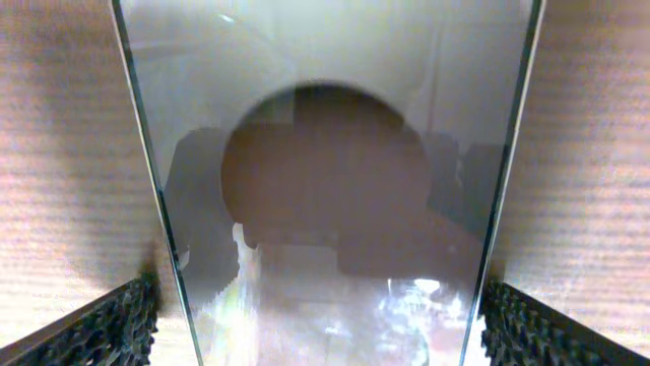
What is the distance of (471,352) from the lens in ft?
0.33

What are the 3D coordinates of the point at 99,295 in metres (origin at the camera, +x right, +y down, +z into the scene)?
(-0.067, 0.033, 0.096)

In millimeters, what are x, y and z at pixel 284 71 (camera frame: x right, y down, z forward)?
(-9, -22, 66)

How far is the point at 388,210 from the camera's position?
7.8 centimetres

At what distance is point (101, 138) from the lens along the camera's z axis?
0.256 feet

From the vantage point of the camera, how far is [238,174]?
0.247 feet

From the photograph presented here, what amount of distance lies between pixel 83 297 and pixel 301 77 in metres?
0.09

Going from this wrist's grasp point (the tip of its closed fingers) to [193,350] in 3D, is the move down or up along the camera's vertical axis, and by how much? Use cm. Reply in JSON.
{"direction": "down", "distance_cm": 1.9}

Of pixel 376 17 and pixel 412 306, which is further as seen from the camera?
pixel 412 306

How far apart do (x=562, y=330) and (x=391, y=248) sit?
4.0cm

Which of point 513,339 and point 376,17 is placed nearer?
point 376,17

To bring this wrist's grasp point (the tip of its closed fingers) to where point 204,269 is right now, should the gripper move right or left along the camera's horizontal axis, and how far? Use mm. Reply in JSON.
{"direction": "left", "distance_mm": 31}

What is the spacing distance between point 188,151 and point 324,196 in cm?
3.2

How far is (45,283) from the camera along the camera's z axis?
0.10m

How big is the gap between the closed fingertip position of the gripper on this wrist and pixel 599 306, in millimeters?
81

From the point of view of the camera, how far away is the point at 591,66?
0.233 ft

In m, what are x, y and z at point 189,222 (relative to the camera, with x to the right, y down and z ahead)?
(-0.034, 0.009, 0.080)

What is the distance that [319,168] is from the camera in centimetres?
7.4

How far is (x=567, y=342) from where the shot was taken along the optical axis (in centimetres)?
6.9

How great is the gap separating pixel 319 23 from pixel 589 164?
7.2cm

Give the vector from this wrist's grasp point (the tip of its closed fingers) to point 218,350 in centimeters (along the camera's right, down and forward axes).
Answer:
(-3.2, 1.7, 0.4)

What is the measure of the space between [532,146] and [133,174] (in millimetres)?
98

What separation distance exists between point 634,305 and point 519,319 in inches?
1.71

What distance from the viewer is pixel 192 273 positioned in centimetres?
8.7
